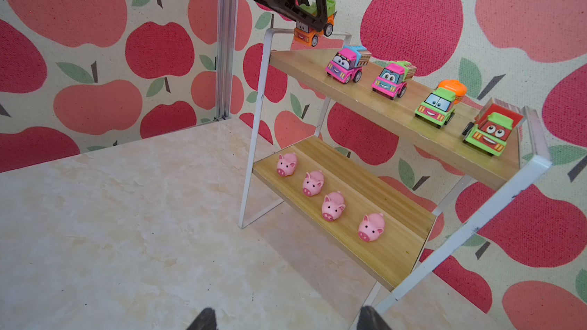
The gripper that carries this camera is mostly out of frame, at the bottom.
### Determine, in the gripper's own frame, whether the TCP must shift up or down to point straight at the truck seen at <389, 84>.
The gripper should go up.

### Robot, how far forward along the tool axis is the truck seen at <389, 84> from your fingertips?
The truck seen at <389, 84> is 8.7 in ahead.

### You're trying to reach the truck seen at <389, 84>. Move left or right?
Looks like right.

